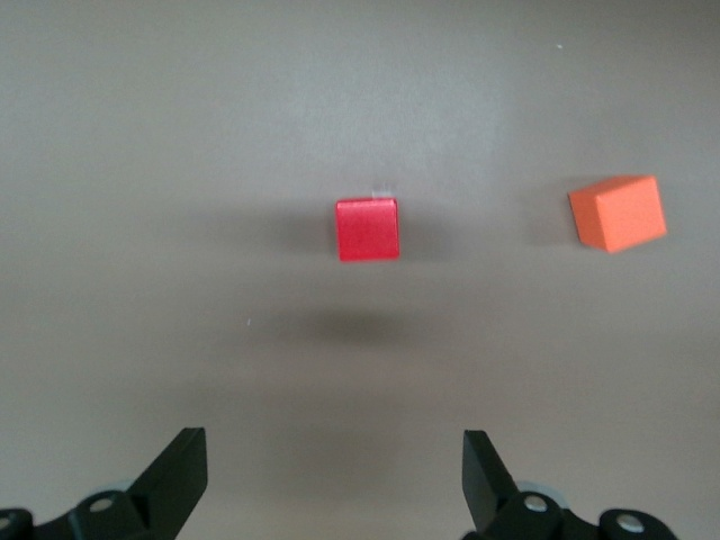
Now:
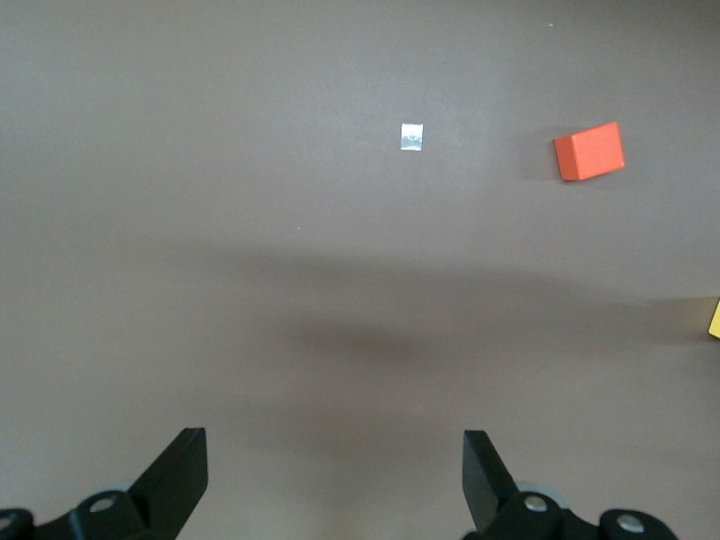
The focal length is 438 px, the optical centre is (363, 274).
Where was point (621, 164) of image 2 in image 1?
[662, 231]
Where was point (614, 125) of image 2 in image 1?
[651, 182]
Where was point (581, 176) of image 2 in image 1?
[609, 246]
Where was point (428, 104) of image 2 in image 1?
[403, 154]
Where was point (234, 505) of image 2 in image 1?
out of view
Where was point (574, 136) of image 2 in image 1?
[598, 196]
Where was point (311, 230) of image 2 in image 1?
[261, 318]
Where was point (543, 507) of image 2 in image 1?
on the gripper
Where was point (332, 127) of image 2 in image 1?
[280, 189]
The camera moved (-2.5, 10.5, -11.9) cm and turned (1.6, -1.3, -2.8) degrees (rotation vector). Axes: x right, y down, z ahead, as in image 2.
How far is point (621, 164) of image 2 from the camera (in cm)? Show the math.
Same point in image 1: (662, 231)
Lens distortion: small
Without the rotation = (662, 231) rotated by (-1.6, 1.3, 2.8) degrees = (678, 258)
Disparity in y = 258 − 164 = 94 px
Pixels from centre = 258 − 274 = -16 px
Depth = (focal length × move down − pixels from centre × move ahead) / disparity = (438 × 10.5 − (-16) × (-11.9)) / 94 = (4599 − 190.4) / 94 = 4408.6 / 94 = 46.9 cm
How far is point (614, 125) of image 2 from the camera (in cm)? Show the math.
Same point in image 1: (651, 182)
Lens distortion: small
Without the rotation = (651, 182) rotated by (-1.6, 1.3, 2.8) degrees = (668, 208)
Disparity in y = 208 − 125 = 83 px
Pixels from centre = 208 − 274 = -66 px
Depth = (focal length × move down − pixels from centre × move ahead) / disparity = (438 × 10.5 − (-66) × (-11.9)) / 83 = (4599 − 785.4) / 83 = 3813.6 / 83 = 45.9 cm
